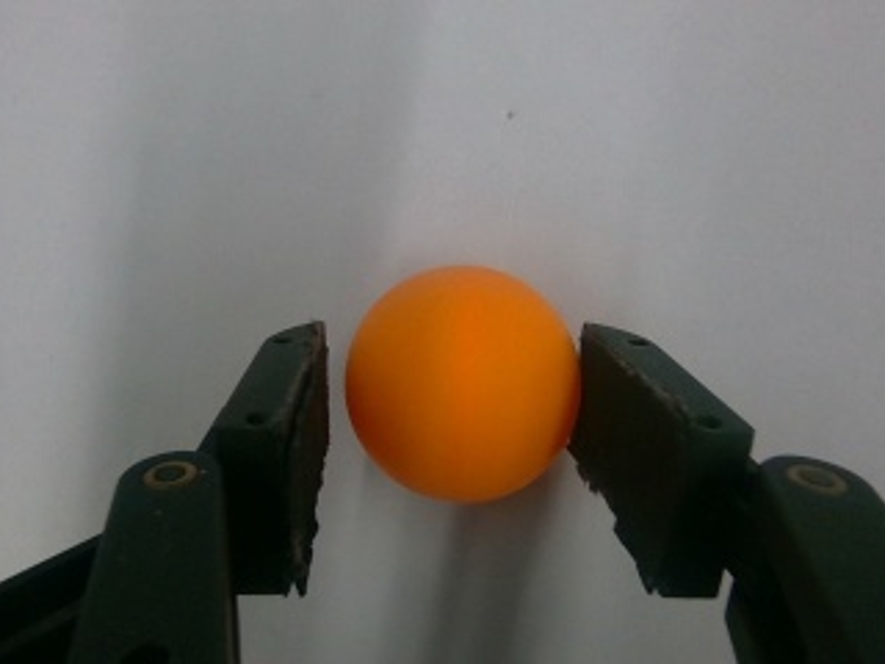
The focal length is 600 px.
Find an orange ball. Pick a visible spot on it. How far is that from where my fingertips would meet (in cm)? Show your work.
Where the fingertips would meet: at (452, 372), depth ≈ 11.4 cm
Orange ball: at (463, 366), depth ≈ 8.3 cm
Forward = object depth − fingertip depth = 8.3 − 11.4 = -3.1 cm
Right of the fingertips ≈ -0.1 cm
Down from the fingertips ≈ -0.3 cm
Straight-line distance = √(forward² + right² + down²) = √((-3.1)² + (-0.1)² + (-0.3)²) = 3.1 cm
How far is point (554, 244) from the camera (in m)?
0.130
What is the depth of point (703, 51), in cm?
12.4
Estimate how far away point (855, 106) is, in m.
0.119
